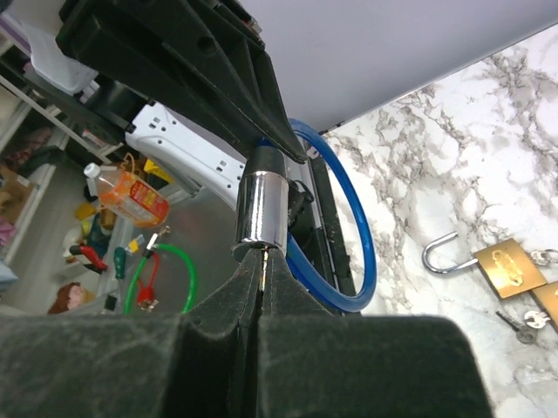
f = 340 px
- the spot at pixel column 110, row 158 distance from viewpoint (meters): 2.5
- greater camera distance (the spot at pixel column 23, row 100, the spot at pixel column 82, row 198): spot at pixel column 82, row 198
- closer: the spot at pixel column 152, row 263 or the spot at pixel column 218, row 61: spot at pixel column 218, row 61
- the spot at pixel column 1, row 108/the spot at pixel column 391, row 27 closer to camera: spot at pixel column 391, row 27
